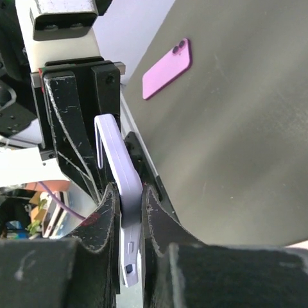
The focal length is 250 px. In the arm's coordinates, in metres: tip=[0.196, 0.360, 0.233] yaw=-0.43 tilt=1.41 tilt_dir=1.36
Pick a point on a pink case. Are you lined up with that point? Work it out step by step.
Pink case: at (169, 69)
Going straight down, the gripper lands at: (298, 225)
Error right in the picture ≈ -0.159 m
Error up in the picture ≈ 0.328 m
Picture right, in the arm's axes = (cos(yaw), sin(yaw)) = (cos(-0.43), sin(-0.43)) = (0.909, -0.417)
Picture up, in the arm's axes = (-sin(yaw), cos(yaw)) = (0.417, 0.909)
Move = error right · picture right + error up · picture up = -0.159 · (0.909, -0.417) + 0.328 · (0.417, 0.909) = (-0.008, 0.364) m
Target = tip + move = (0.196, 0.360) + (-0.008, 0.364) = (0.188, 0.724) m
Distance to move = √((-0.008)² + 0.364²) = 0.364 m
Lined up (within 0.02 m)? 0.364 ≥ 0.02, so no
